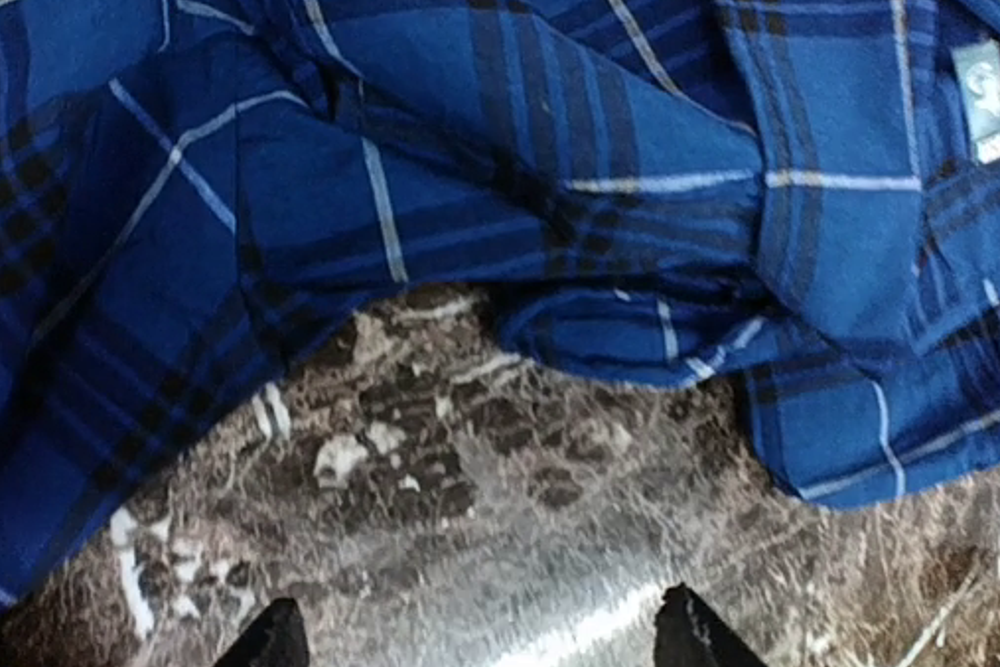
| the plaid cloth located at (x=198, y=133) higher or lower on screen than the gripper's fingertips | Higher |
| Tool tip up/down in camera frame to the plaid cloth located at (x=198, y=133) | Up |
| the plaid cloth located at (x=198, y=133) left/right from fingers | Left: 2.9 inches |
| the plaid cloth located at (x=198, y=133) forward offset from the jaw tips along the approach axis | 3.9 inches |
